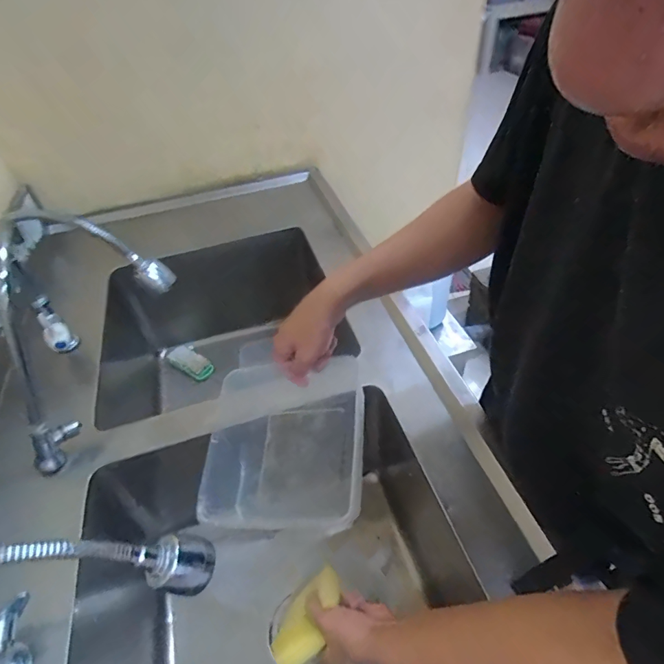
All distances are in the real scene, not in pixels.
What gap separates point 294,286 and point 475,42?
799 millimetres

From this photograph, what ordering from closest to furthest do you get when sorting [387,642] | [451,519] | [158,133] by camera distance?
[387,642] → [451,519] → [158,133]

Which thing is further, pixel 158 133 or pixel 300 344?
pixel 158 133

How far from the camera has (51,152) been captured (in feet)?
2.649

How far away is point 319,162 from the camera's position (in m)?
1.180

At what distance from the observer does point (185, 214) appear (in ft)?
3.626

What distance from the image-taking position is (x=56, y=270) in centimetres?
98.4

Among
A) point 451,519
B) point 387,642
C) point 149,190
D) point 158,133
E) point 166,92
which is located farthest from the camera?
point 149,190

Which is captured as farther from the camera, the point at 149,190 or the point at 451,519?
the point at 149,190

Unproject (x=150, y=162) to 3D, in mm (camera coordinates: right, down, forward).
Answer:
(-482, -449, 1108)

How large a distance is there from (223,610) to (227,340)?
647 mm

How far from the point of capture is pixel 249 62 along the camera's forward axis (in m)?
1.044

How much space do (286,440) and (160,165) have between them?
936 millimetres

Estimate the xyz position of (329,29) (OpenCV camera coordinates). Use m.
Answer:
(-0.006, -0.780, 1.078)

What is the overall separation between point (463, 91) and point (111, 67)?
2.932ft

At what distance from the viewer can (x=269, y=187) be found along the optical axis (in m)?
1.157

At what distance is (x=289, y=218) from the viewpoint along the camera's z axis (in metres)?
1.200

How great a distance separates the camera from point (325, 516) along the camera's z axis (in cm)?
53.0

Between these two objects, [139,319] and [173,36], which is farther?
[139,319]

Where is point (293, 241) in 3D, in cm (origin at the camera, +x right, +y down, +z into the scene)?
(-9.5, -22.4, 103.9)

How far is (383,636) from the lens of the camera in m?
0.430

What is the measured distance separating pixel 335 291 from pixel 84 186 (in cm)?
83.6

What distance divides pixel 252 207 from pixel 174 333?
1.318ft
